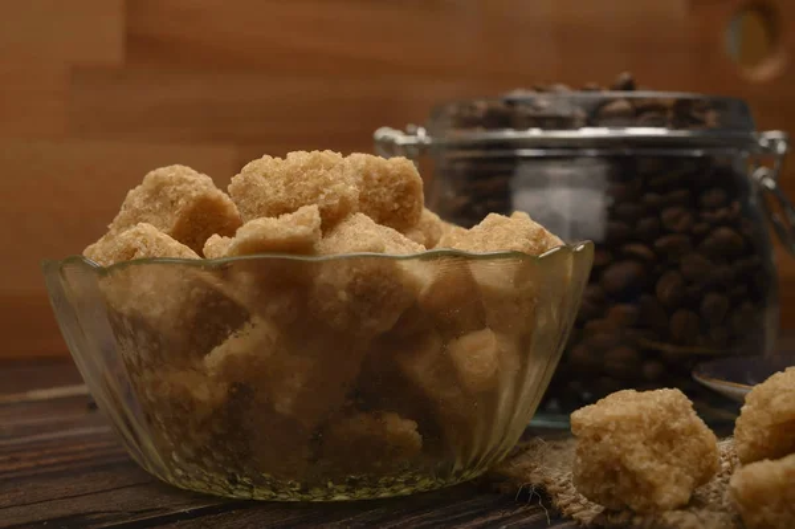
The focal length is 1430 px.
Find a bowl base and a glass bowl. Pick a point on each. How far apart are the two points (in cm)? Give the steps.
Bowl base: at (317, 489), depth ≈ 32.5 cm
Glass bowl: at (321, 362), depth ≈ 31.2 cm
Difference across the image ≈ 3.0 cm
Depth difference = 32.5 - 31.2 = 1.3 cm
Total distance = sqrt(difference across the image^2 + depth difference^2) = sqrt(3.0^2 + 1.3^2) = 3.3 cm
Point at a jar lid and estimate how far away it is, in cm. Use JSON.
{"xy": [586, 122], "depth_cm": 42.8}
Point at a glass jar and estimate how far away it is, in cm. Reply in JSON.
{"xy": [634, 215], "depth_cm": 41.8}
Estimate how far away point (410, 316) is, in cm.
31.7
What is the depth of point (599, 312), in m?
0.415
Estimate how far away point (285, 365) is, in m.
0.312
